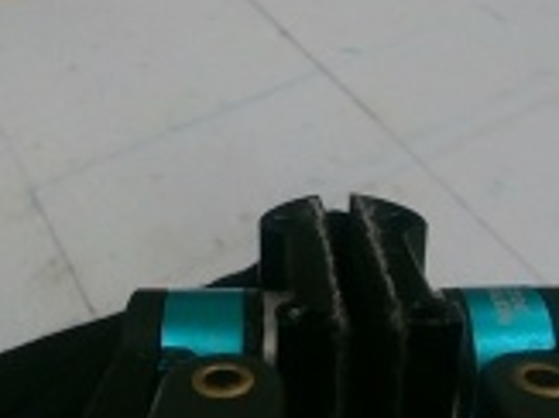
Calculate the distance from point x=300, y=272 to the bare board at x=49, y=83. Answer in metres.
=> 0.251 m.
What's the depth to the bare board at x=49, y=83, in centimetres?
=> 31.4 cm.
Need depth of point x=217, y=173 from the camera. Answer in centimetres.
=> 27.4 cm.
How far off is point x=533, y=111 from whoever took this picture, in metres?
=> 0.291 m.
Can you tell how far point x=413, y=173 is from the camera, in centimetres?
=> 27.0 cm.
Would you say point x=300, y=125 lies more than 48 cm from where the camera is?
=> Nope.
